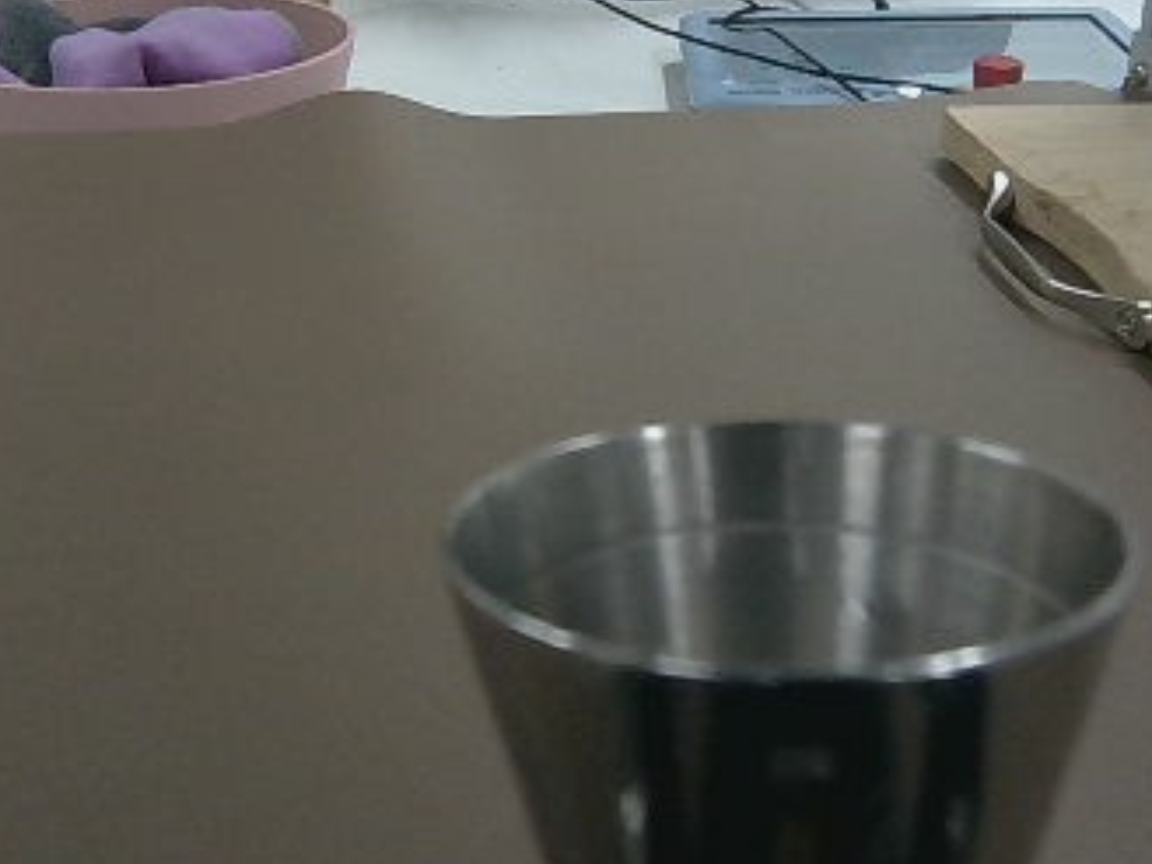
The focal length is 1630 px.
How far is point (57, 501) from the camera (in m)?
0.356
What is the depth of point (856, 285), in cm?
47.9
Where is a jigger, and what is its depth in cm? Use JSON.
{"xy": [782, 624], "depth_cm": 18.8}
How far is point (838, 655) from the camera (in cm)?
18.6
